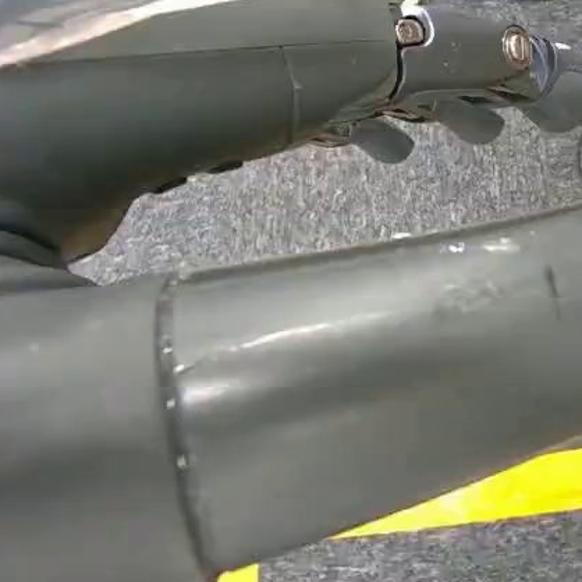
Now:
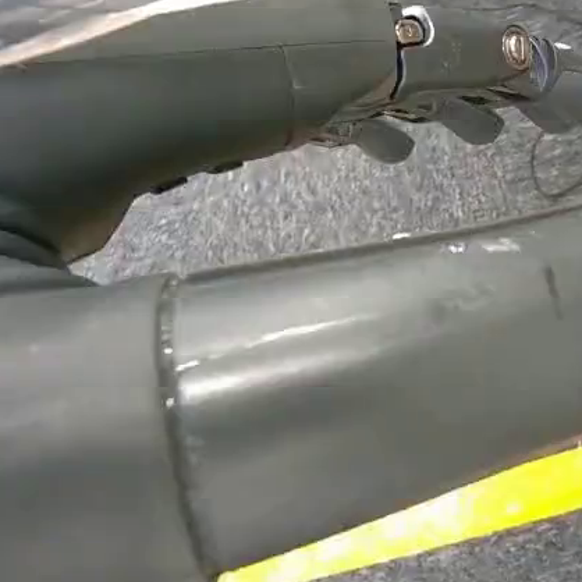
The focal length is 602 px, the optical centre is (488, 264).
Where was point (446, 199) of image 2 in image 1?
[484, 176]
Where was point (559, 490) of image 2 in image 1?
[567, 487]
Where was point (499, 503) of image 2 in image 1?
[505, 491]
